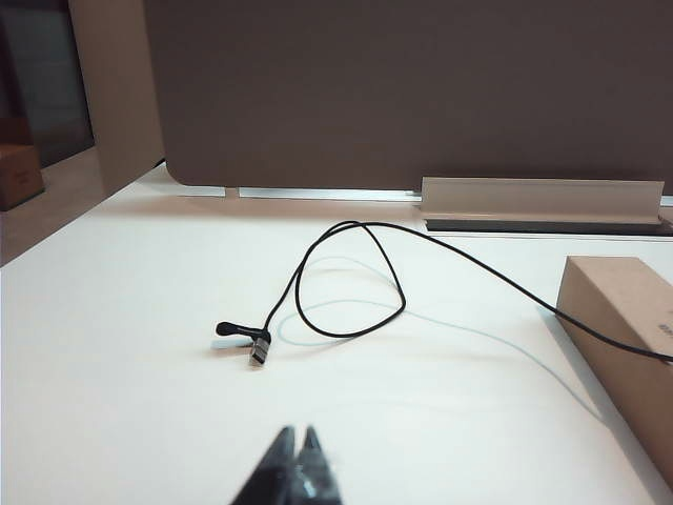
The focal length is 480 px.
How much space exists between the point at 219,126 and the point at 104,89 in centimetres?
229.4

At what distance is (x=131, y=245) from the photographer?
63.0 cm

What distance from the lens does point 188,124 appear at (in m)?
0.78

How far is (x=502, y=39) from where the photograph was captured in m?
0.69

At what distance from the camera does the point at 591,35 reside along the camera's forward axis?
686mm

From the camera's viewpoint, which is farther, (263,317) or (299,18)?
(299,18)

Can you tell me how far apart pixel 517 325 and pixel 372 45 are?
18.45 inches

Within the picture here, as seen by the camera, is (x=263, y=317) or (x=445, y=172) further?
(x=445, y=172)

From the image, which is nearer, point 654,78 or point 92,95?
point 654,78

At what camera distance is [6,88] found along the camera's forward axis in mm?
3294

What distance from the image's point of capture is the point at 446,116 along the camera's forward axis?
2.455ft

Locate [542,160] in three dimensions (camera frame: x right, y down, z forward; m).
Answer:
(0.317, -0.150, 0.772)

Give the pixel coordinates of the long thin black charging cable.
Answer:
(348, 285)

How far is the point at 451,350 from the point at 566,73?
0.51 meters

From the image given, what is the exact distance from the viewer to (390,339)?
0.44 metres

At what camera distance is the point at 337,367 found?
0.40 meters

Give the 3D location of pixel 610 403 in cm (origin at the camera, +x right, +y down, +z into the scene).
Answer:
(20.0, 11.3, 36.3)

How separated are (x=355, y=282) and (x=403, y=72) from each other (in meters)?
0.36
